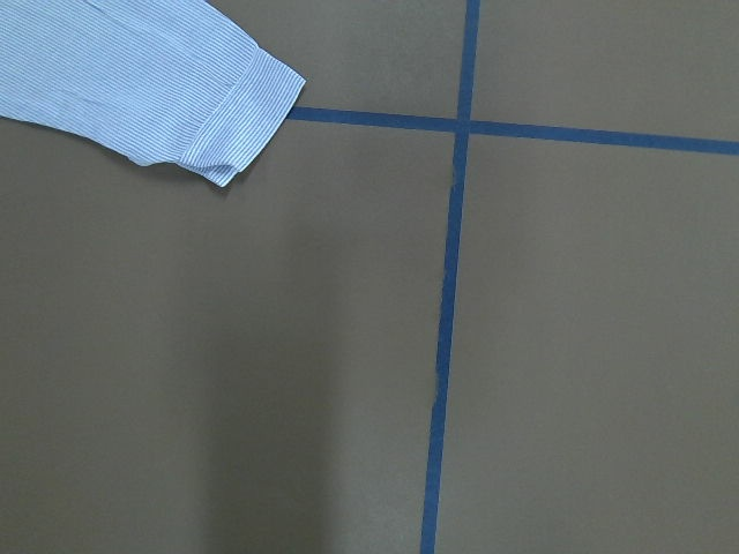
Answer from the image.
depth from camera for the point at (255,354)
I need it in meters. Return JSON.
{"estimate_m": 0.384}
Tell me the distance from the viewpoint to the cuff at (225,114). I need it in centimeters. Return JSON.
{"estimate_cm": 39.4}
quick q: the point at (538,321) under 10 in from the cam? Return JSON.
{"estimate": false}
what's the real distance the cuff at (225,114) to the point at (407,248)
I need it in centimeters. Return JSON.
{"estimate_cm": 16.6}
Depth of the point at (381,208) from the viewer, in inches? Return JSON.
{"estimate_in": 15.4}
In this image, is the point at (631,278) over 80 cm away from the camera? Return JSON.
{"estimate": false}
